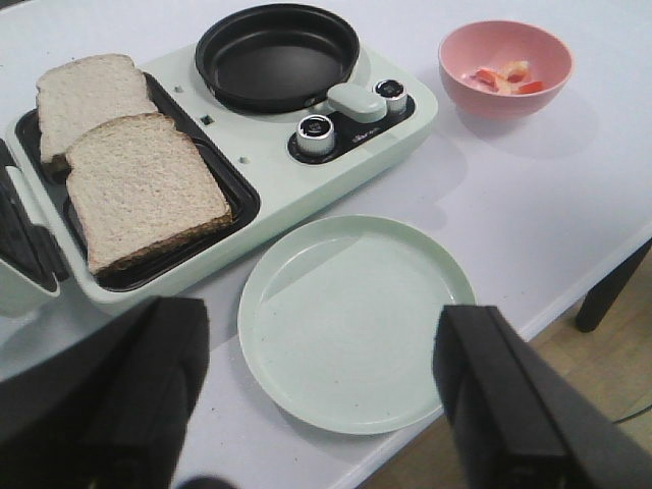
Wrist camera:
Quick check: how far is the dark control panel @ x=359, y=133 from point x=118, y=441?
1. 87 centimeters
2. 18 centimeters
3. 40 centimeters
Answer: 3
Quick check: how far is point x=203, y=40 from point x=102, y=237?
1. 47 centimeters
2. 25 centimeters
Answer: 2
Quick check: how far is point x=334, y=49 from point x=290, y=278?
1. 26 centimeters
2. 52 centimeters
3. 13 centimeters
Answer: 1
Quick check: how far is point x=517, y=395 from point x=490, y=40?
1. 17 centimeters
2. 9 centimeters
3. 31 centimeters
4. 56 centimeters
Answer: 4
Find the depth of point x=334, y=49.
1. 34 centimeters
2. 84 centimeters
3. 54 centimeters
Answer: 3
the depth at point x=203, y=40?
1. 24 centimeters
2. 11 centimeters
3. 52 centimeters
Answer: 3
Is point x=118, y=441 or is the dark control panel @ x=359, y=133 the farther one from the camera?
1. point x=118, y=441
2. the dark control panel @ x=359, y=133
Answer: 2
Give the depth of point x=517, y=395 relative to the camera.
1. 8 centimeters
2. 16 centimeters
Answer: 1
